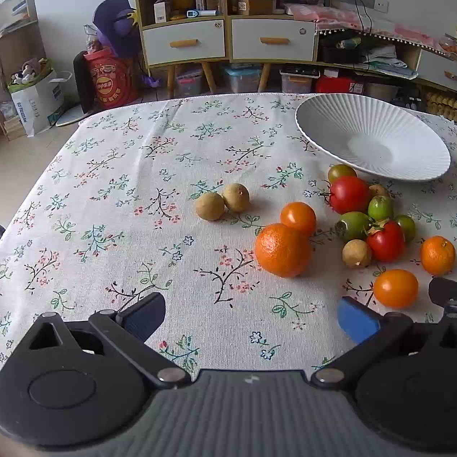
[INFO] farthest of the red tomato at pixel (348,190) and the white ribbed plate at pixel (368,133): The white ribbed plate
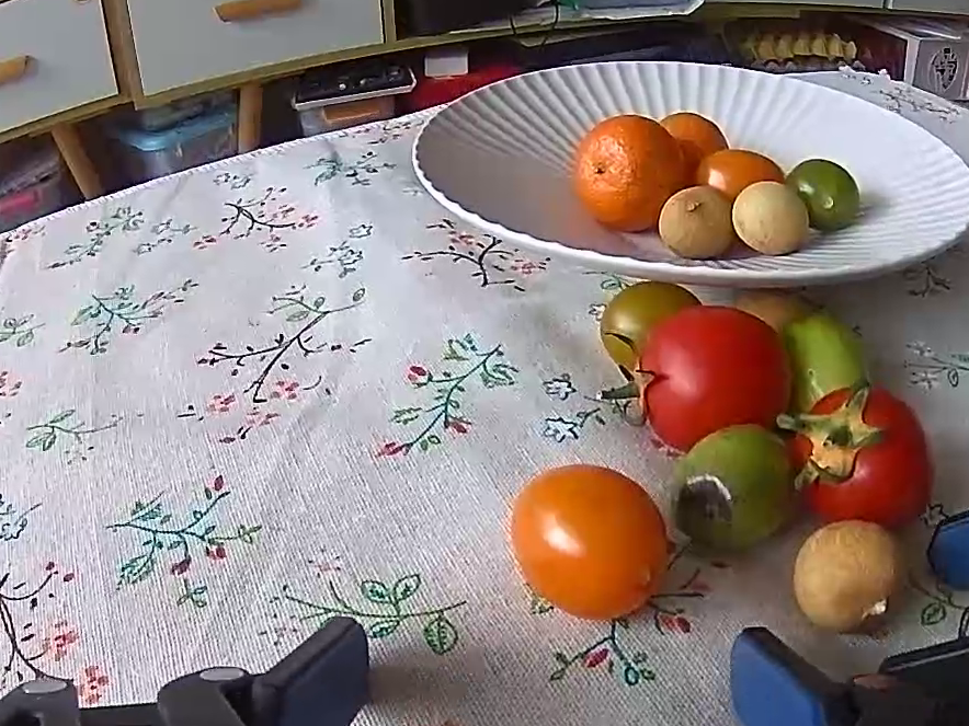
[INFO] farthest of the red tomato at pixel (715,366) and the smaller orange tomato at pixel (586,533): The red tomato
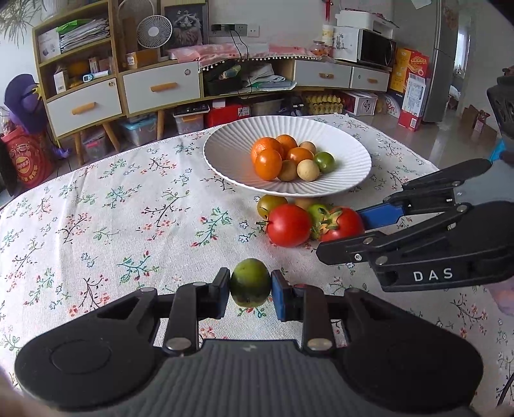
[INFO] farthest of the microwave at pixel (359,45) and the green fruit at pixel (250,280): The microwave
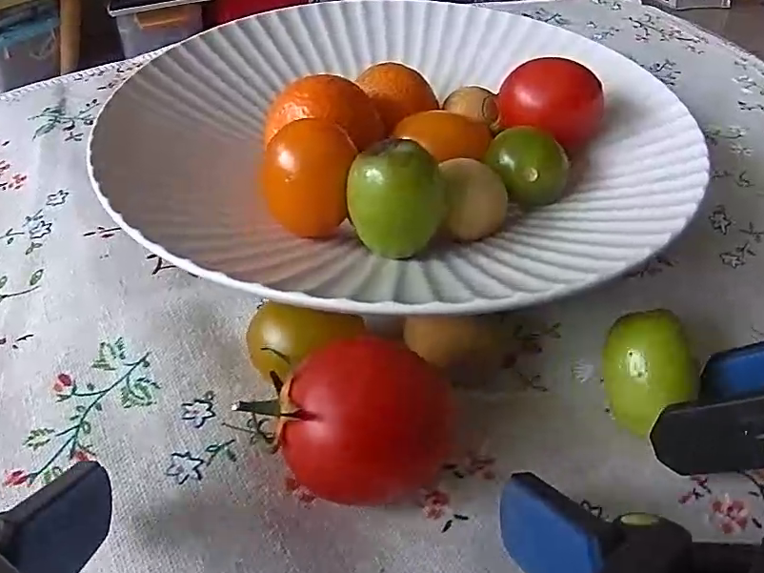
[INFO] farthest of the white ribbed plate at pixel (174,153) and the green fruit at pixel (397,200): The white ribbed plate
